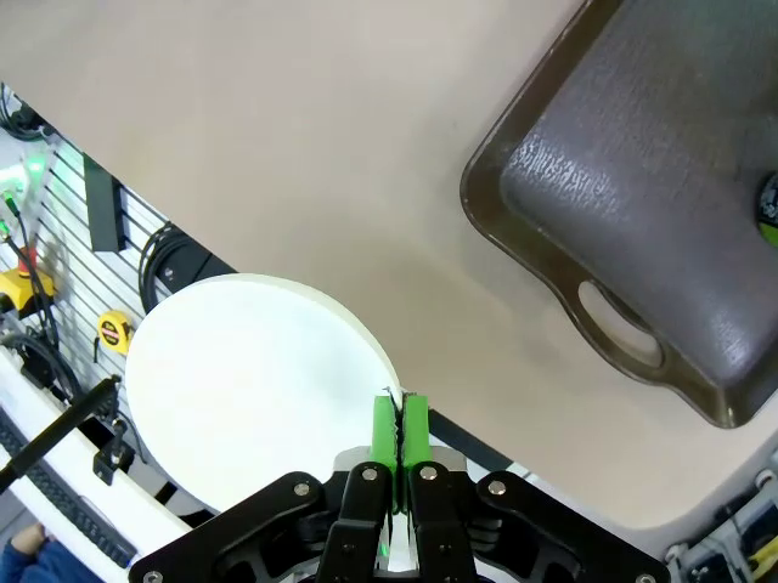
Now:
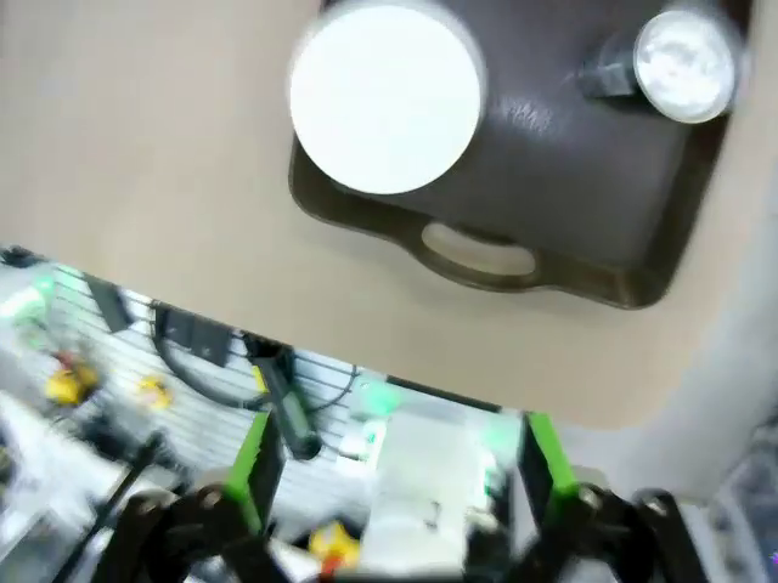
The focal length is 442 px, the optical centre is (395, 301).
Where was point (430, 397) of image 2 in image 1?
[437, 442]
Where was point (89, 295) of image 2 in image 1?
[81, 198]
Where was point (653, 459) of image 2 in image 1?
hidden
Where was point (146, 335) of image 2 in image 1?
[133, 268]
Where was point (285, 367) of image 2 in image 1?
hidden
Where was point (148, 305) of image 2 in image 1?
[150, 236]
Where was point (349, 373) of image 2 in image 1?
hidden
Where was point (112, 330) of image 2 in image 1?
[94, 248]
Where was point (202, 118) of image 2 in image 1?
[366, 47]
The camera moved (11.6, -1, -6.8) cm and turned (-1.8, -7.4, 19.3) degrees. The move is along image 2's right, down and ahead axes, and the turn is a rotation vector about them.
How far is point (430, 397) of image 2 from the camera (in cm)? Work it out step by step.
In image 1: (437, 442)
Lens distortion: small
Corrected for the turn = (437, 442) rotated by (1.8, 7.4, -19.3) degrees = (537, 399)
Shift in x = 537 - 430 = 107 px
Pixels from centre = 537 - 395 = 142 px
Depth = (focal length × move right - pixels from centre × move ahead) / shift = (442 × 11.6 - 142 × (-6.8)) / 107 = (5127.2 - (-965.6)) / 107 = 6092.8 / 107 = 56.9 cm
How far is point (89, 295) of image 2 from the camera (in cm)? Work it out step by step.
In image 1: (81, 198)
Lens distortion: too large to triangulate
Estimated depth ≈ 61.9 cm
